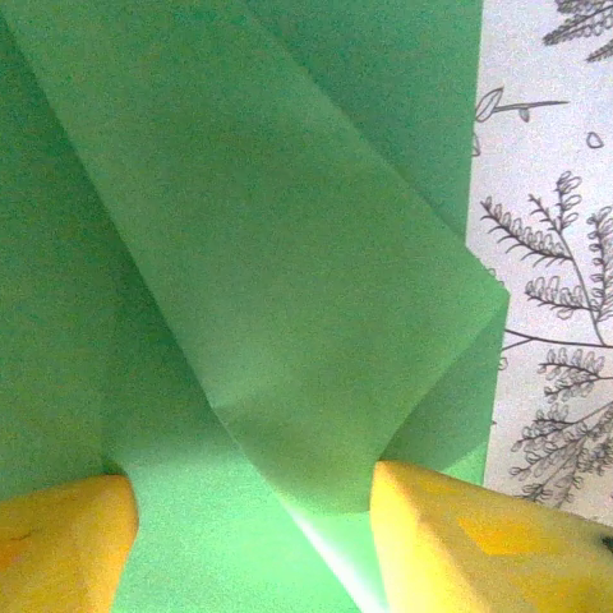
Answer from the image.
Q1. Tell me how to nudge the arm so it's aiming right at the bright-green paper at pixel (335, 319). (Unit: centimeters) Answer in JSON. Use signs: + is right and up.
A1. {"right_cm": 2, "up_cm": 3}

